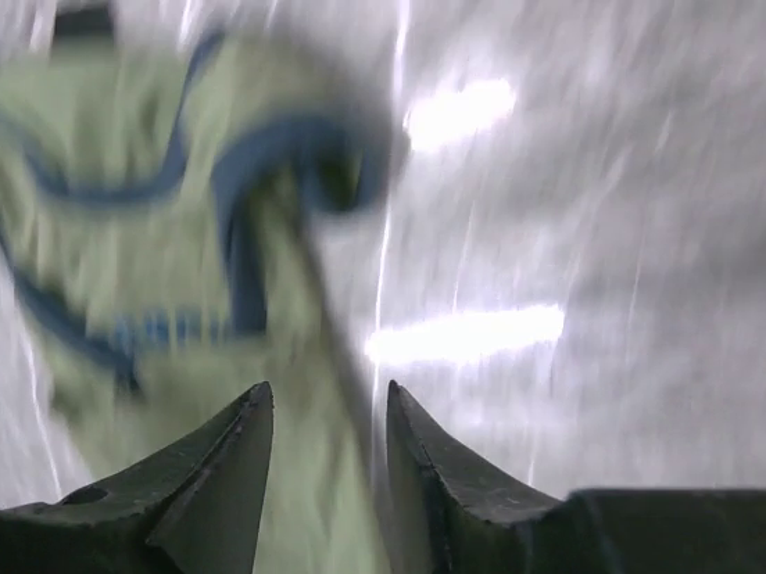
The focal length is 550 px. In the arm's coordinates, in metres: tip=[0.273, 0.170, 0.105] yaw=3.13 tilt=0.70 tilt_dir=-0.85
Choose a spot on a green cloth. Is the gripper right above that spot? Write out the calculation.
Green cloth: at (93, 107)
Spot straight below the gripper: (450, 302)
Gap right in the picture: about -0.198 m
Gap up in the picture: about 0.079 m
Picture right, in the arm's axes = (cos(yaw), sin(yaw)) = (cos(3.13), sin(3.13)) = (-1.000, 0.012)
Picture up, in the arm's axes = (-sin(yaw), cos(yaw)) = (-0.012, -1.000)
Move = gap right * picture right + gap up * picture up = -0.198 * (-1.000, 0.012) + 0.079 * (-0.012, -1.000) = (0.197, -0.081) m
Target = tip + move = (0.273, 0.170) + (0.197, -0.081) = (0.470, 0.089) m
Length of the move = sqrt(0.197^2 + (-0.081)^2) = 0.213 m
Lined up (within 0.02 m)? 0.213 >= 0.02, so no
